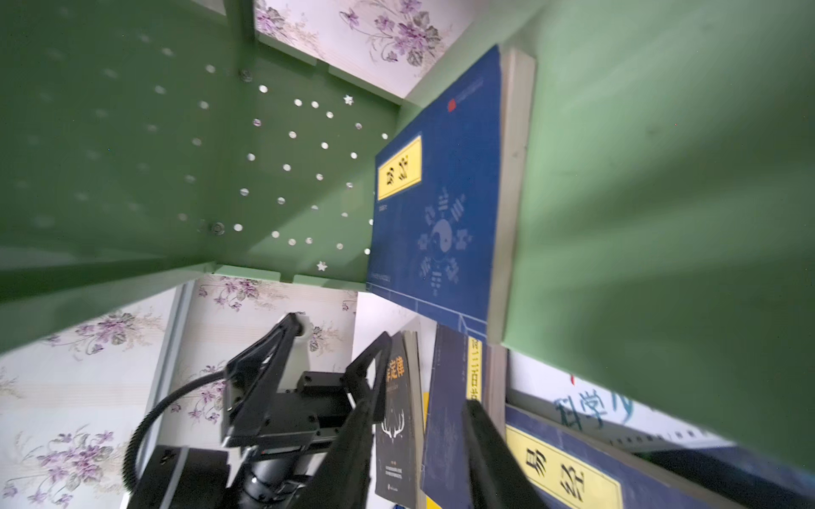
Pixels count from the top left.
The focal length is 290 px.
The wide navy book located at (439, 161) is not as close as the yellow title label located at (573, 481) to which side edge of the photo, right or left?
Answer: right
Sweeping the wide navy book located at (439, 161) closer to the yellow title label located at (573, 481): fingers go on which side of the wide navy book located at (439, 161), right or left, in the camera view?
Answer: left
